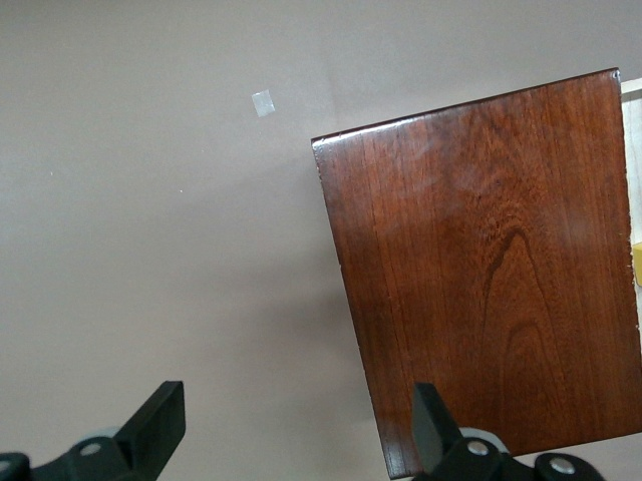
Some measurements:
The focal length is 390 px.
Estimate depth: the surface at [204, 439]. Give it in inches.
24.4 in
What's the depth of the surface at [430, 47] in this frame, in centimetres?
50.2 cm
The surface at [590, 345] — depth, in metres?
0.357 m
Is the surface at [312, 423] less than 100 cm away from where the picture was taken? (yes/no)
Yes
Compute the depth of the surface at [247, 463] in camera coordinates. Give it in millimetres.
628 mm
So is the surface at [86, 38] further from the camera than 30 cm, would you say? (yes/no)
Yes
